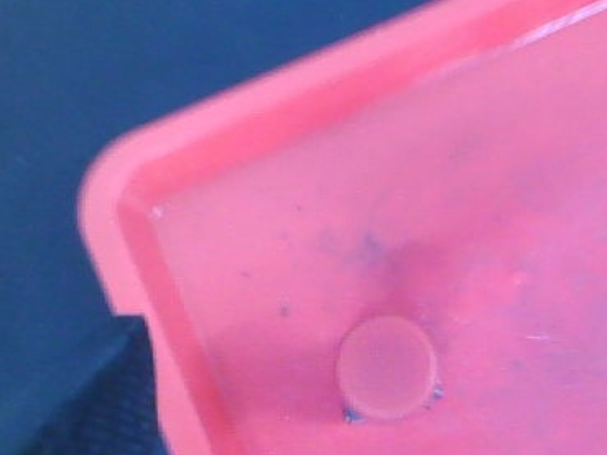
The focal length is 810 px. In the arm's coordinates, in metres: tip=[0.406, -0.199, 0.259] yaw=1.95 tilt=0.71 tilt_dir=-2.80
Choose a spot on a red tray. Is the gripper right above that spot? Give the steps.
Red tray: pixel (591, 140)
Where the gripper would land: (380, 415)
Offset right in the image ~ 0.106 m
Offset up in the image ~ 0.137 m
Image right, in the arm's axes = (cos(yaw), sin(yaw)) = (cos(1.95), sin(1.95)) = (-0.370, 0.929)
Image up, in the arm's axes = (-sin(yaw), cos(yaw)) = (-0.929, -0.370)
Move = offset right * image right + offset up * image up = 0.106 * (-0.370, 0.929) + 0.137 * (-0.929, -0.370) = (-0.166, 0.048) m
Target = tip + move = (0.406, -0.199) + (-0.166, 0.048) = (0.240, -0.151) m
Distance to move = sqrt((-0.166)**2 + 0.048**2) = 0.173 m
Lined up (within 0.02 m)? 0.173 >= 0.02, so no
